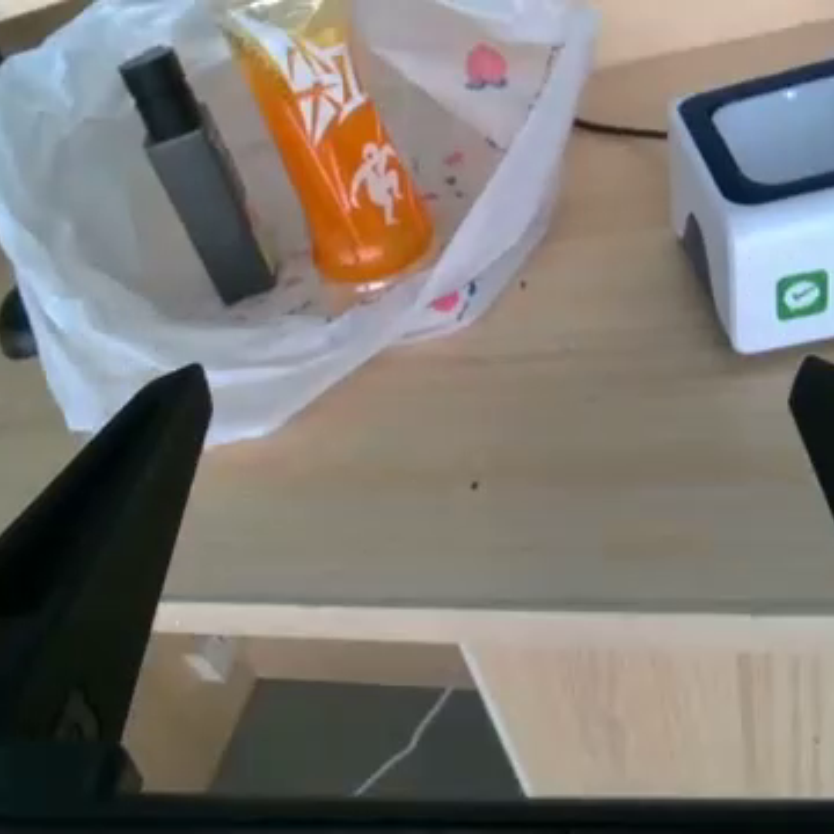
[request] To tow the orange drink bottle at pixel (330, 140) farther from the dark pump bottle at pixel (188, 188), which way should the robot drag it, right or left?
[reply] right
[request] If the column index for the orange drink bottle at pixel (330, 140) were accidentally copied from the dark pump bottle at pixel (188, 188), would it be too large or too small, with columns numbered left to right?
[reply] too small
